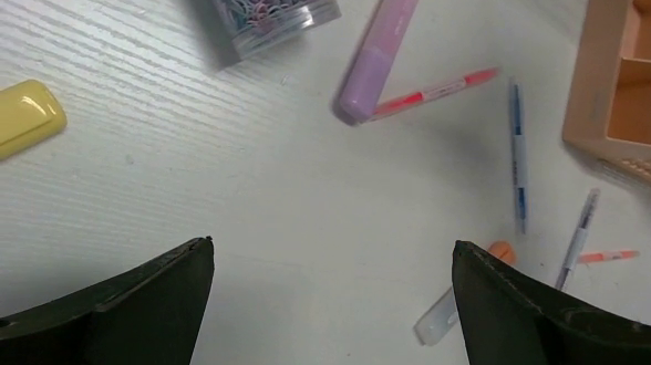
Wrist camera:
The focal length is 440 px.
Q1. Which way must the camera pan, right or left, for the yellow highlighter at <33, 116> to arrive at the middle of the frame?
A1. left

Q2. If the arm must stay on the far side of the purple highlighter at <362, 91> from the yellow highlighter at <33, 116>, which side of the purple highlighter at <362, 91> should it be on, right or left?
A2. right

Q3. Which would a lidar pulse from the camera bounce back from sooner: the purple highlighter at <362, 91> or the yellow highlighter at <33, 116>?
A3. the yellow highlighter

